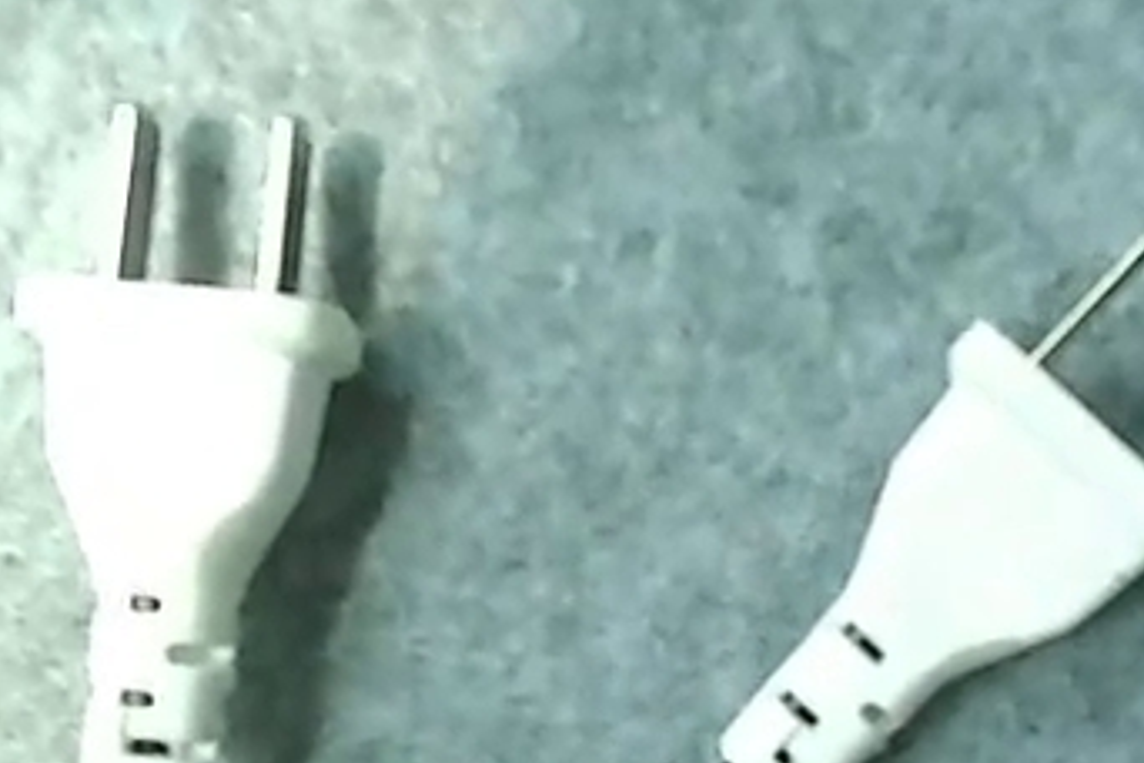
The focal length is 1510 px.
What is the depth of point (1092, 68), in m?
0.128
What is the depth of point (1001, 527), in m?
0.121
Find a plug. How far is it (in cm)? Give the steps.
Pixel: (1018, 517)
Edge pixels: (926, 416), (1064, 629)
Size in the image = √((1064 - 926)² + (629 - 416)²) = 254 px
True size ≈ 2.1 cm
Depth = focal length × true size / size in the image = 1510 × 2.1 / 254 = 12.5 cm
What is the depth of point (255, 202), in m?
0.133
